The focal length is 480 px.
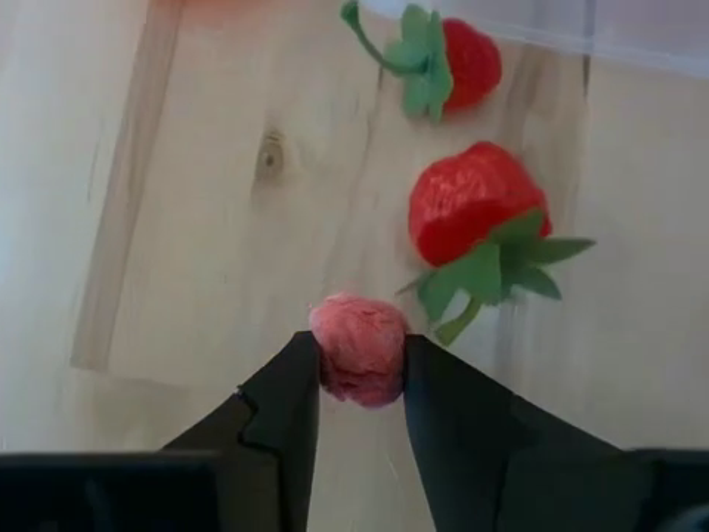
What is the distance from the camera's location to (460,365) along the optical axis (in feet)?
0.291

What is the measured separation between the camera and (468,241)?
4.52 inches

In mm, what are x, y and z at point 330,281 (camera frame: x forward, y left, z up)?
(131, 7, -4)

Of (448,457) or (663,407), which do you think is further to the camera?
(663,407)

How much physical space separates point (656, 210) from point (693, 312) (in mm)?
27

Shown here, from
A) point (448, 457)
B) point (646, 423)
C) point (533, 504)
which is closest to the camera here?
point (533, 504)

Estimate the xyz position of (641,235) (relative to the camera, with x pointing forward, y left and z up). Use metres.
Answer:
(0.130, -0.074, 0.008)

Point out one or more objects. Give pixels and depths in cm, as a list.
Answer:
- pink raspberry (359,328): 9.9 cm

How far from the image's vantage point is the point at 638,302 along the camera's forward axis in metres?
0.127

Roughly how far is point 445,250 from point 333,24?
0.077m

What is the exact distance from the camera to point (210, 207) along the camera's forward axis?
0.442 ft

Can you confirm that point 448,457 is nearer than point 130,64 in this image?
Yes

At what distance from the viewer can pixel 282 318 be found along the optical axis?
13.0 cm

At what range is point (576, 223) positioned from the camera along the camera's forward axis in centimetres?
13.1

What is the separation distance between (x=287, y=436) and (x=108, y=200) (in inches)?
4.20

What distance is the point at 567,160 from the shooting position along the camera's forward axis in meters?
0.134

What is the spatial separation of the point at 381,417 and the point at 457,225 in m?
0.053

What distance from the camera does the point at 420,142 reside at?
0.136 meters
